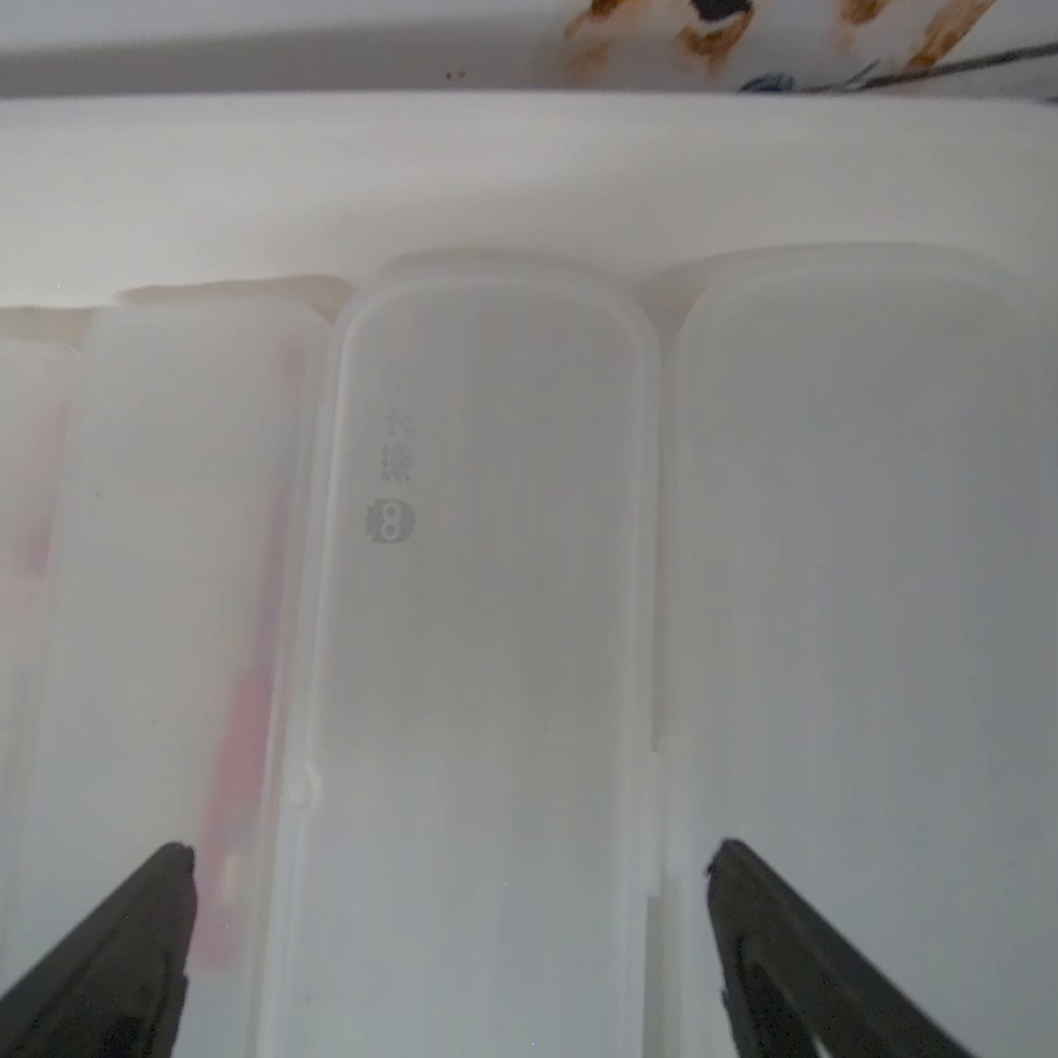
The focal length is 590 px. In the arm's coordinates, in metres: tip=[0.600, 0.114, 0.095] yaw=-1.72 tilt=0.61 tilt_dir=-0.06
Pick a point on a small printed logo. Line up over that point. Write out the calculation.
Small printed logo: at (393, 521)
Where the gripper would land: (465, 822)
Offset right in the image ~ -0.015 m
Offset up in the image ~ 0.057 m
Image right, in the arm's axes = (cos(yaw), sin(yaw)) = (cos(-1.72), sin(-1.72)) = (-0.149, -0.989)
Image up, in the arm's axes = (-sin(yaw), cos(yaw)) = (0.989, -0.149)
Move = offset right * image right + offset up * image up = -0.015 * (-0.149, -0.989) + 0.057 * (0.989, -0.149) = (0.059, 0.006) m
Goal = tip + move = (0.600, 0.114) + (0.059, 0.006) = (0.659, 0.120) m
Length of the move = sqrt(0.059**2 + 0.006**2) = 0.059 m
Lined up to begin with (within 0.02 m)? 0.059 >= 0.02, so no
